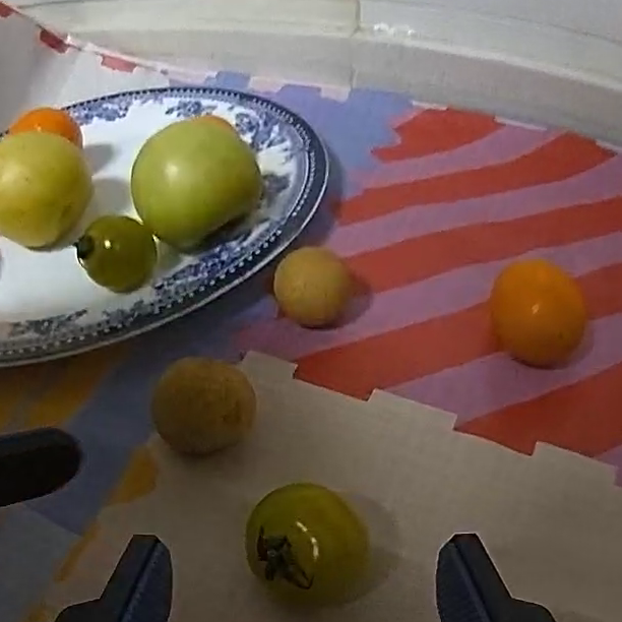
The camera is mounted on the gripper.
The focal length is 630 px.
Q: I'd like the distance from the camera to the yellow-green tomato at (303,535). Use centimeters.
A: around 13 cm
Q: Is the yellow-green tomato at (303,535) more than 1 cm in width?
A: yes
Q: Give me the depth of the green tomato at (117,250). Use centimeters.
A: around 21 cm
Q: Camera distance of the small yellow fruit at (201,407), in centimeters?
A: around 17 cm
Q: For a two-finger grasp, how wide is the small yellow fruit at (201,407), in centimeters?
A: around 3 cm
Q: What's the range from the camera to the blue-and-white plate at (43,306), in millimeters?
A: around 221 mm
